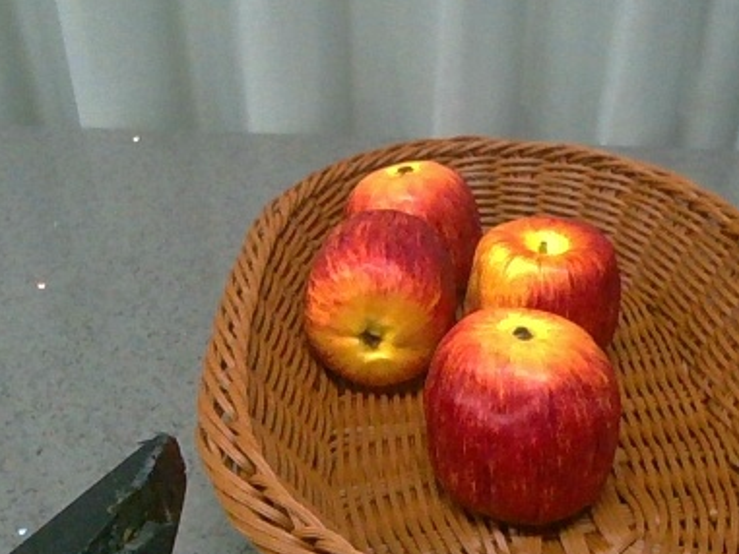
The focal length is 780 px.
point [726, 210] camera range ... 36.7 centimetres
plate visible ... no
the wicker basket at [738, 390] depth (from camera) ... 30.8 centimetres
